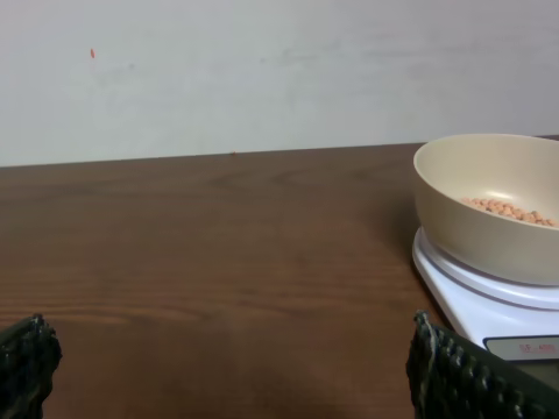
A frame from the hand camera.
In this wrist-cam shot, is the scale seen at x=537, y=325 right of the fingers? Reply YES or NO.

YES

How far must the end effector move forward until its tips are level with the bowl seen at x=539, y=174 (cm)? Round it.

Approx. 26 cm

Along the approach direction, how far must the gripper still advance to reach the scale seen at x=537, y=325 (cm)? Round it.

Approx. 13 cm

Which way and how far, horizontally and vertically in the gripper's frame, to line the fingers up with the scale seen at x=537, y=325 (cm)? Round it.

Right by 21 cm and down by 12 cm

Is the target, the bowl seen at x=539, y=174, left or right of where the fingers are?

Right

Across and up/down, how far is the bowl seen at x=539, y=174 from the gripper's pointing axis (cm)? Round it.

Right by 28 cm and down by 5 cm

